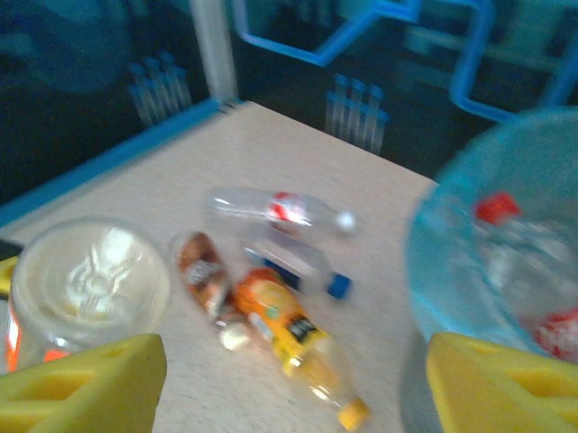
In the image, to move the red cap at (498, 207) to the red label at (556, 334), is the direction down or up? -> down
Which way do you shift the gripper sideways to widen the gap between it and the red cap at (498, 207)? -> left
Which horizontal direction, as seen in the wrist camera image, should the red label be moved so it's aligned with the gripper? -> left
